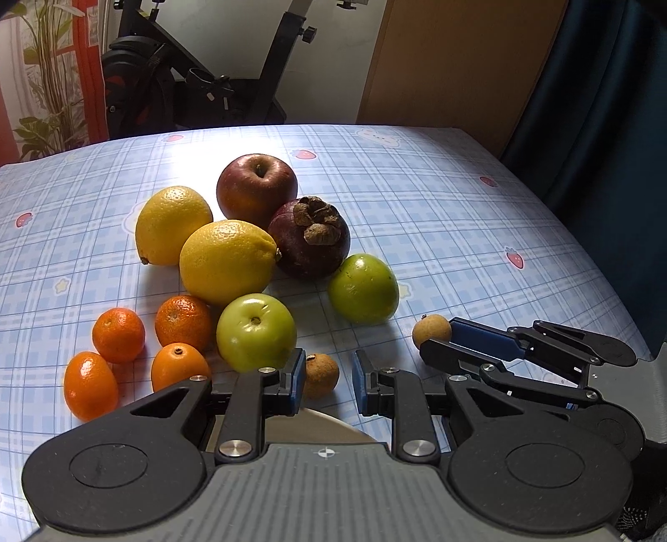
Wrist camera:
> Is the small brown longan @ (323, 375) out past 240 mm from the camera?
no
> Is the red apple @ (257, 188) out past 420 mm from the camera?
no
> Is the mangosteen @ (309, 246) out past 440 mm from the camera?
no
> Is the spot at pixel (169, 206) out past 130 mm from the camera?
yes
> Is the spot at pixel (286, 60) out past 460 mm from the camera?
yes
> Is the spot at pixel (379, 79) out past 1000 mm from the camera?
no
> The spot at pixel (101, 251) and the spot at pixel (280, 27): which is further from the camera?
the spot at pixel (280, 27)
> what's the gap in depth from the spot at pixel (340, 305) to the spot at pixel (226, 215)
approx. 38 mm
